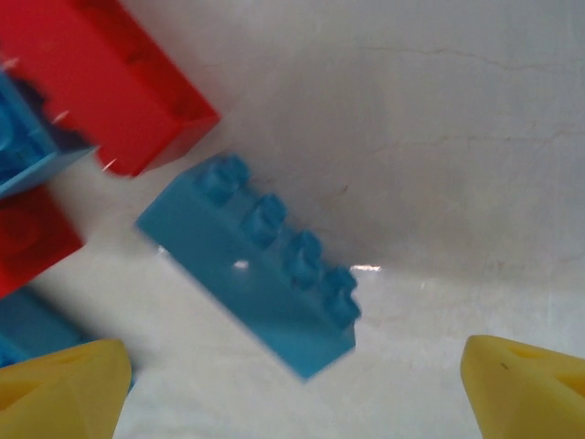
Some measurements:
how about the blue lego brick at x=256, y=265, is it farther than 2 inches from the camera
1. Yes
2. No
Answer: 1
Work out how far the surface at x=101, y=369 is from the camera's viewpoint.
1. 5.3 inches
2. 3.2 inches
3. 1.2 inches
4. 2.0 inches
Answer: 2
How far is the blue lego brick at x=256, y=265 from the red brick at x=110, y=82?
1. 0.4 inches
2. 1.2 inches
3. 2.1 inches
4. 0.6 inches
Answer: 3
